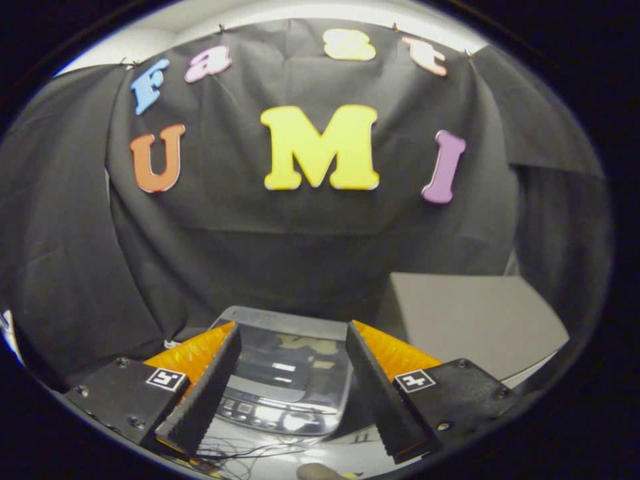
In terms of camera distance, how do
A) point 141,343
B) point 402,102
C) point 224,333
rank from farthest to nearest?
point 141,343 > point 402,102 > point 224,333

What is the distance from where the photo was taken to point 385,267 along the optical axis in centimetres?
77.7

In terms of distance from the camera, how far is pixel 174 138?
0.565 meters

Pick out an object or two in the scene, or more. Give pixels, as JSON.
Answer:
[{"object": "plain grey box", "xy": [465, 319]}, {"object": "dark glossy lid", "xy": [286, 357]}]

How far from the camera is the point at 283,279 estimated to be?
31.67 inches

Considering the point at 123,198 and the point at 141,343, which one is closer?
the point at 123,198

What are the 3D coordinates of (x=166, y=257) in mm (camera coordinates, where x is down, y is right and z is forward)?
(85, -648, 740)

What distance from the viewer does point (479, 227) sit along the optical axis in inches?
26.07

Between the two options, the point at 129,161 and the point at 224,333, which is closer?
the point at 224,333

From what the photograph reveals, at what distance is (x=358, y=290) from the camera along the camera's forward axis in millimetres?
816

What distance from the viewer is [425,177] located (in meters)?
0.646

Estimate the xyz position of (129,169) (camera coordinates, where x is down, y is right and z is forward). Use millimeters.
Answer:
(-354, -794, 585)

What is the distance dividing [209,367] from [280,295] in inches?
30.93

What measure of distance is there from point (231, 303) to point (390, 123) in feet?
3.380

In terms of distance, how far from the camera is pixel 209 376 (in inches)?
2.79

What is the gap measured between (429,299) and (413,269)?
0.450 meters

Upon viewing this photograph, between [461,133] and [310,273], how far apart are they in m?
0.863

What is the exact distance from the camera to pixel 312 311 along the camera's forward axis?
0.862 m
